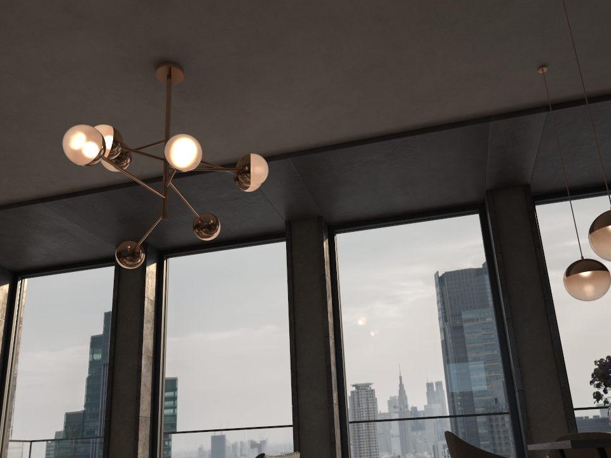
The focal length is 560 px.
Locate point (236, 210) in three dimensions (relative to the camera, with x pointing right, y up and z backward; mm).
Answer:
(-650, 172, -5337)

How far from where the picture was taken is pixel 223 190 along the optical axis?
16.3ft

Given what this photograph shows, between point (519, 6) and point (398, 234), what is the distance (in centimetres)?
270

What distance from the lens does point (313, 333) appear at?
16.9 ft

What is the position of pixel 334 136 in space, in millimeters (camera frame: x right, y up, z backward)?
(216, 697, -4322)

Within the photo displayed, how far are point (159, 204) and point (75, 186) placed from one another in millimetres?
723

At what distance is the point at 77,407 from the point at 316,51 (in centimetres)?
450

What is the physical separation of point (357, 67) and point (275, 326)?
2.85 m

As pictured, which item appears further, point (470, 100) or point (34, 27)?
point (470, 100)

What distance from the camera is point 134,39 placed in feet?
10.8

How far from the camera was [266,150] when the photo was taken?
4.47 m

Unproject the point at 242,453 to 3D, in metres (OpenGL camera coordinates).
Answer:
(-0.60, -2.13, -5.16)

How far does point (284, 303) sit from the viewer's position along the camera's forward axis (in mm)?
5618

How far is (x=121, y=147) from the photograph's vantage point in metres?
3.10

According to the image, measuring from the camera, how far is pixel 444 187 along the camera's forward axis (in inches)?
201

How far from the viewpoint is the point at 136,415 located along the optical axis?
5268 millimetres

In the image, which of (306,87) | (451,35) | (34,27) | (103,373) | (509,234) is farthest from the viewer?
(103,373)

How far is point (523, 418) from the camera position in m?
4.40

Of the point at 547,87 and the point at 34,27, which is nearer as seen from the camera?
the point at 34,27

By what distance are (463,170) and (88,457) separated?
460 centimetres

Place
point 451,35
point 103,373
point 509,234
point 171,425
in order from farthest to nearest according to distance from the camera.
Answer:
point 103,373 → point 171,425 → point 509,234 → point 451,35

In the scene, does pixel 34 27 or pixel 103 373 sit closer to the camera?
pixel 34 27

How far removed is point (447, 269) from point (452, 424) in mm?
1422
